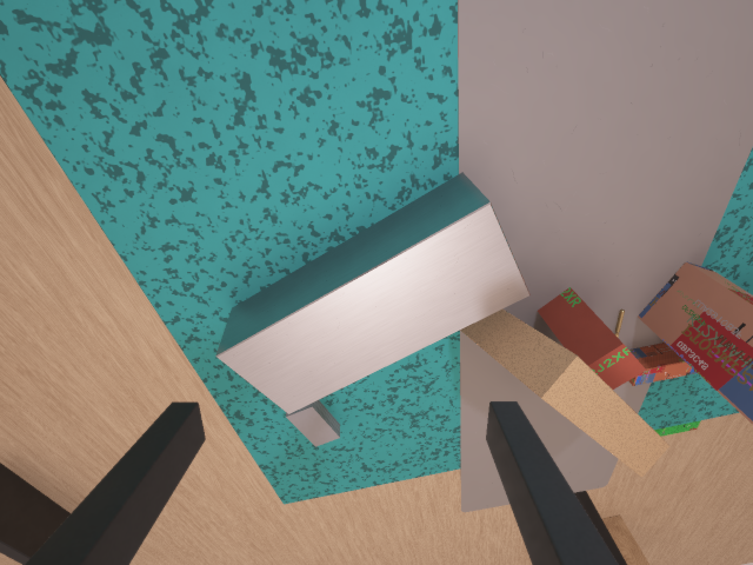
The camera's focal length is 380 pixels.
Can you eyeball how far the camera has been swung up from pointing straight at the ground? around 35 deg
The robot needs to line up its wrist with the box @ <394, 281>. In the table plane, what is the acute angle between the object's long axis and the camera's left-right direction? around 30 deg
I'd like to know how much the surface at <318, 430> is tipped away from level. around 0 deg
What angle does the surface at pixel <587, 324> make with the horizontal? around 90 deg
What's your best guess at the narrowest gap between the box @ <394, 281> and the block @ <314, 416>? around 0.044 m
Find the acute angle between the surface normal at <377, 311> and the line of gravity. around 0 deg
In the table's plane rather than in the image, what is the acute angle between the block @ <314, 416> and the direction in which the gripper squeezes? around 67 deg
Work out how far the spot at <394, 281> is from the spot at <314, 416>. around 0.191 m
